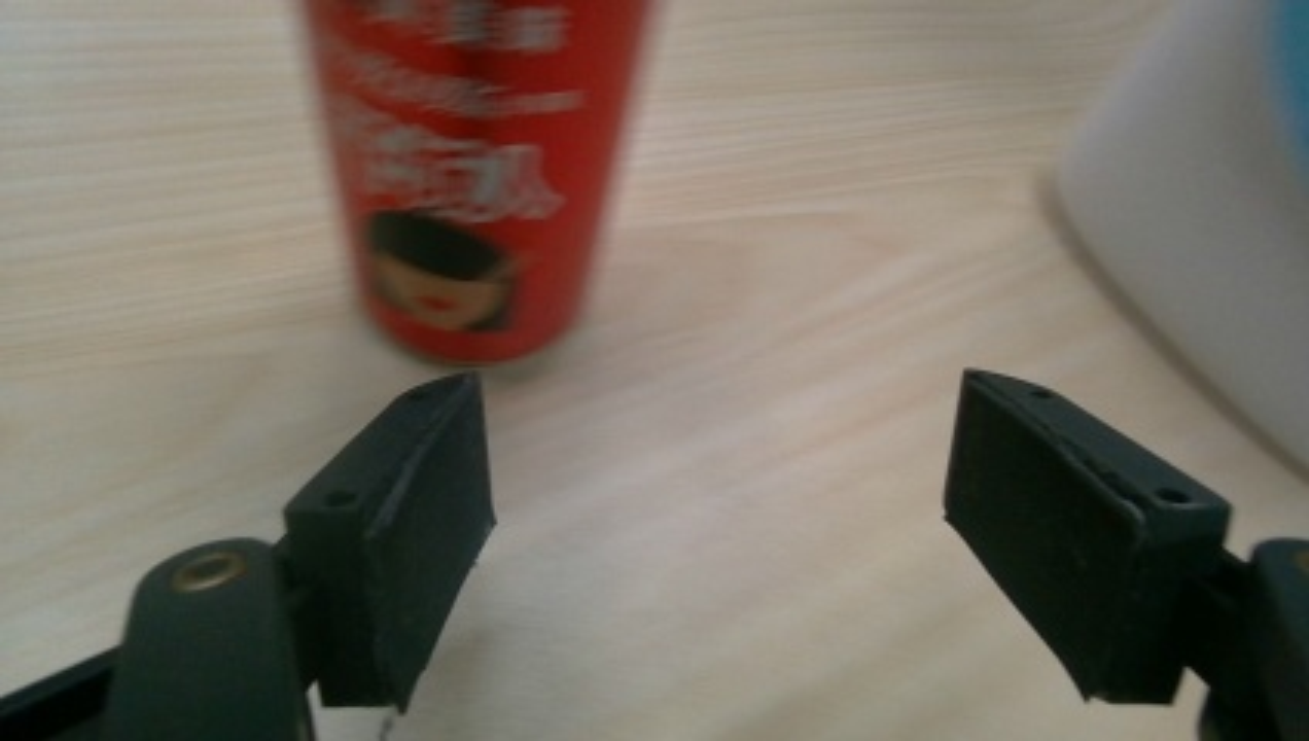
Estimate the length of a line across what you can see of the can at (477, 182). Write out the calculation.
Physical size ≈ 4.9 cm
Edge pixels: (338, 182), (609, 182)
Size in pixels = 609 - 338 = 271 px
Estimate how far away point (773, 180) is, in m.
0.22
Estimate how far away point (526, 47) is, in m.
0.09
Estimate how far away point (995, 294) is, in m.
0.21
